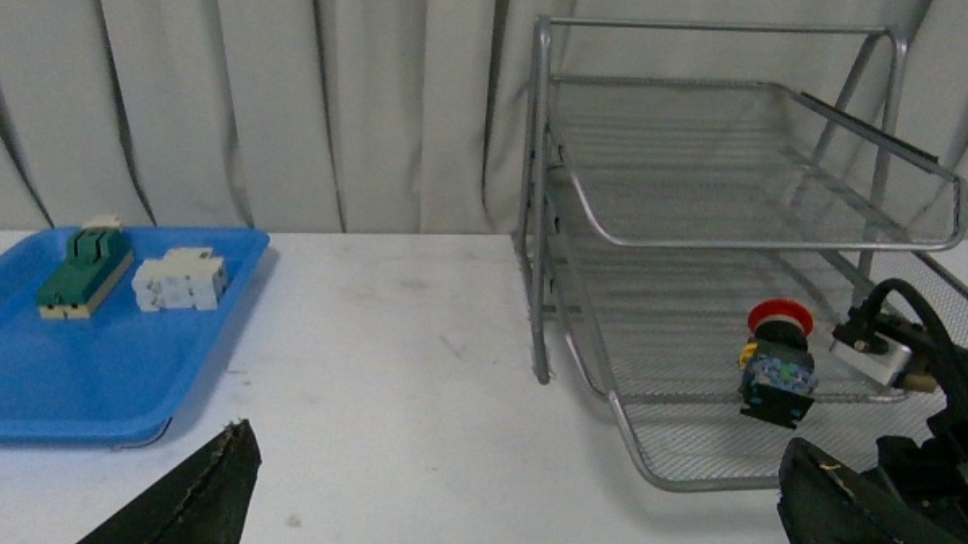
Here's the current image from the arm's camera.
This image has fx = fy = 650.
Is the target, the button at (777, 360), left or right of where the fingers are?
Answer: Right
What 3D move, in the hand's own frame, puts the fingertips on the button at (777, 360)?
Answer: Right by 18.5 cm, down by 15.3 cm and forward by 23.2 cm
